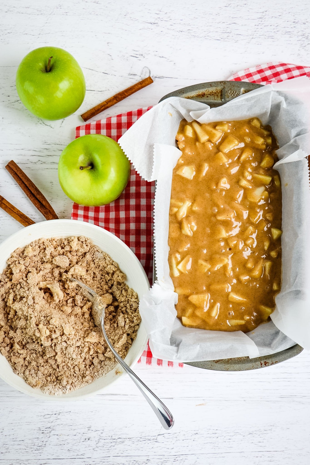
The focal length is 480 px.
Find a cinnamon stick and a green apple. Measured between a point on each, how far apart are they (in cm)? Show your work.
Cinnamon stick: pixel (116, 99), depth ≈ 52.2 cm
Green apple: pixel (50, 83), depth ≈ 46.5 cm
Gap across the image ≈ 5.9 cm
Depth gap = 52.2 - 46.5 = 5.7 cm
Total distance = √(gap across the image² + depth gap²) = √(5.9² + 5.7²) = 8.2 cm
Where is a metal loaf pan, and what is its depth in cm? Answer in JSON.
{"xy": [218, 99], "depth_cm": 46.2}
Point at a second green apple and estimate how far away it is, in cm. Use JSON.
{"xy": [93, 170], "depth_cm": 46.3}
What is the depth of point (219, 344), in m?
0.435
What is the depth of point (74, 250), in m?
0.482
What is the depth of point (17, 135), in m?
0.531
